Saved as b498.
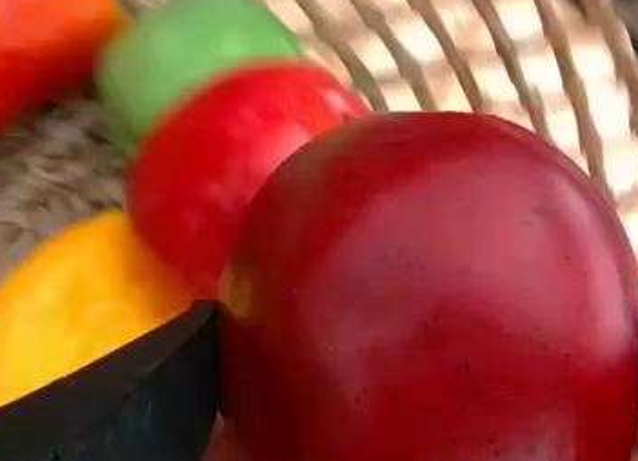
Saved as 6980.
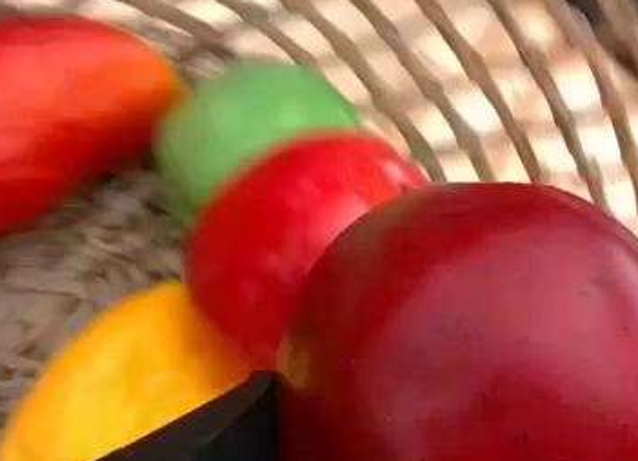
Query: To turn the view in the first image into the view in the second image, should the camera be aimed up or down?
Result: up
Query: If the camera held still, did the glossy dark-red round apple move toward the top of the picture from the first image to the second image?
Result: no
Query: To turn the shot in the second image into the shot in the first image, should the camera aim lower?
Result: yes
